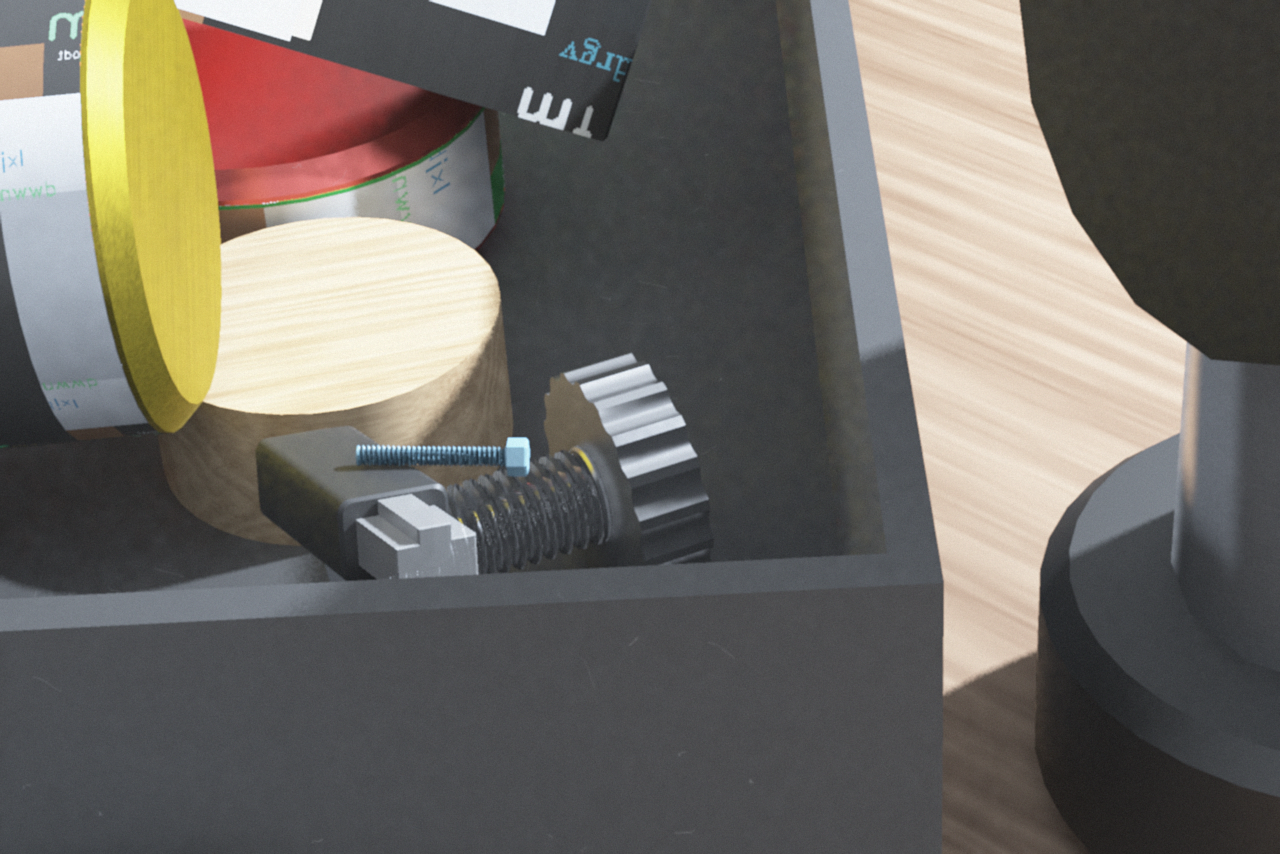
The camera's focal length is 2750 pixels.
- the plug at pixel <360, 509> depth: 376 mm
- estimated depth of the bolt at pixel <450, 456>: 388 mm
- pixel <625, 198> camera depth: 533 mm
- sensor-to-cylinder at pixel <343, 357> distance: 445 mm
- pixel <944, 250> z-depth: 516 mm
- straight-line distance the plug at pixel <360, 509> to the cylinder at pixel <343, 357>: 73 mm
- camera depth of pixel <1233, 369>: 343 mm
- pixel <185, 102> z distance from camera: 432 mm
